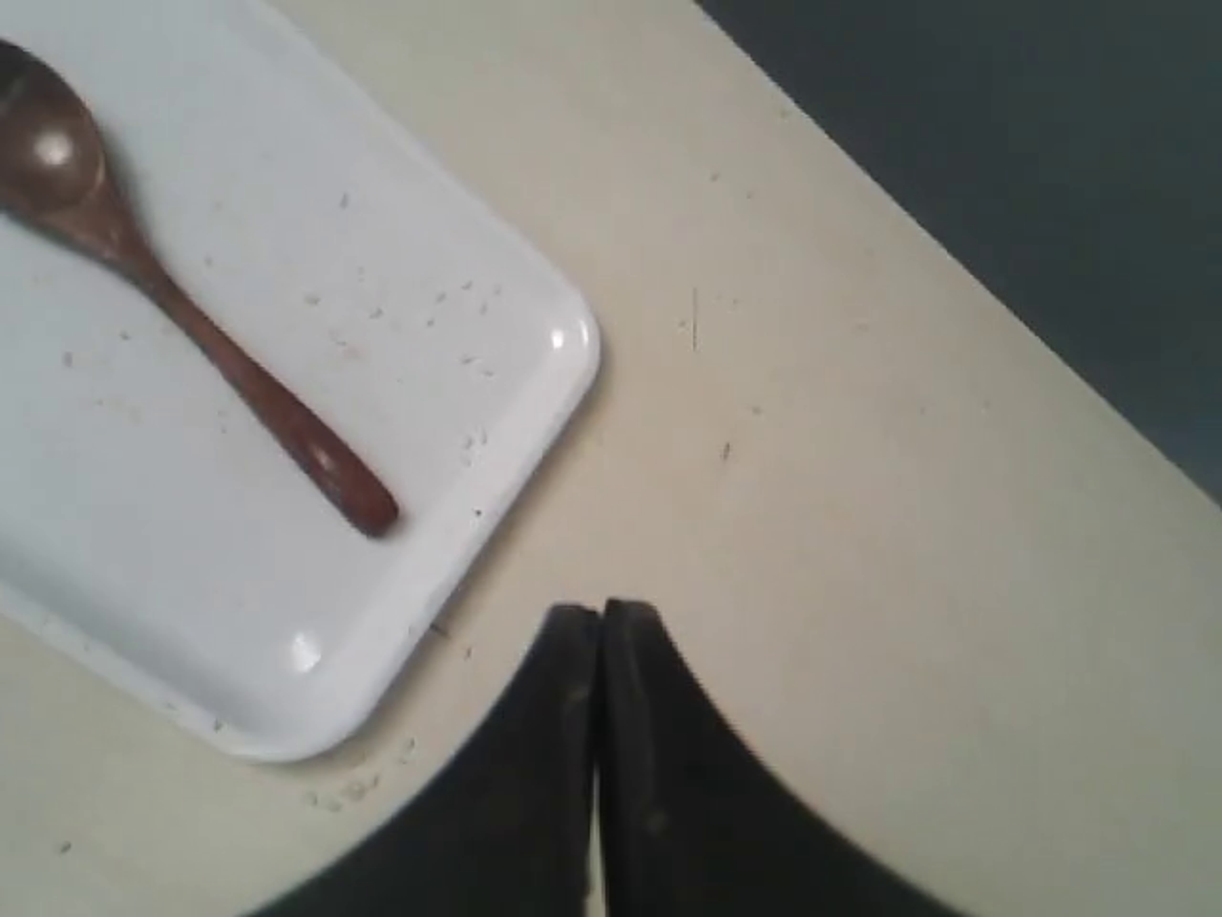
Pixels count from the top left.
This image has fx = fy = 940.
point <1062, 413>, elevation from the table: 0.0 cm
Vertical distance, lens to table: 30.0 cm
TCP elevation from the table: 19.0 cm
